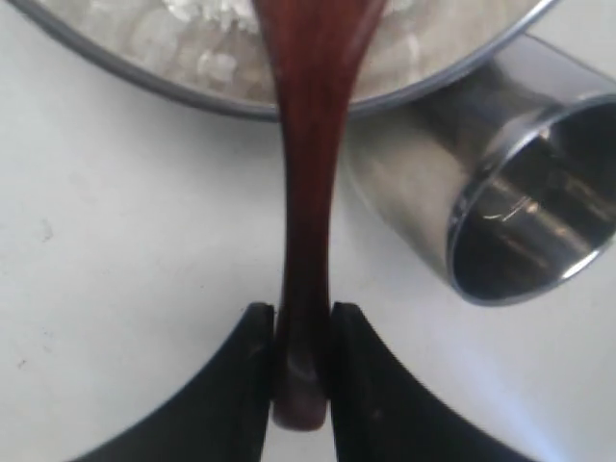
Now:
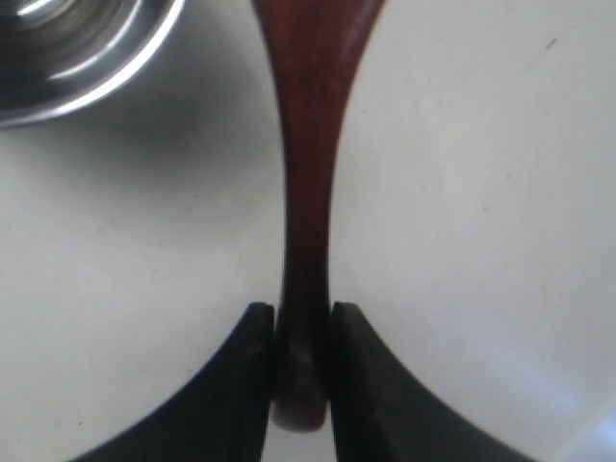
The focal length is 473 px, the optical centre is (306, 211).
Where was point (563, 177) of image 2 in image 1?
out of view
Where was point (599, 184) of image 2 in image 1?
out of view
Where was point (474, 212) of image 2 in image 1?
[586, 306]
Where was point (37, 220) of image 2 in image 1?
[341, 271]
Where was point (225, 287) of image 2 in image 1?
[412, 328]
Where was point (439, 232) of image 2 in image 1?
[556, 316]
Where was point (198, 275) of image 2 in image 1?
[402, 318]
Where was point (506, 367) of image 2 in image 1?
[552, 418]
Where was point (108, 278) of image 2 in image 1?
hidden
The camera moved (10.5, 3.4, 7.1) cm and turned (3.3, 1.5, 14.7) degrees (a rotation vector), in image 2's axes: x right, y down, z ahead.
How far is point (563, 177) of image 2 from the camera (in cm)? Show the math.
In image 1: out of view, so can't triangulate
Depth: about 29.5 cm
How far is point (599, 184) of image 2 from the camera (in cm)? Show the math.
In image 1: out of view, so can't triangulate
Depth: about 32.0 cm
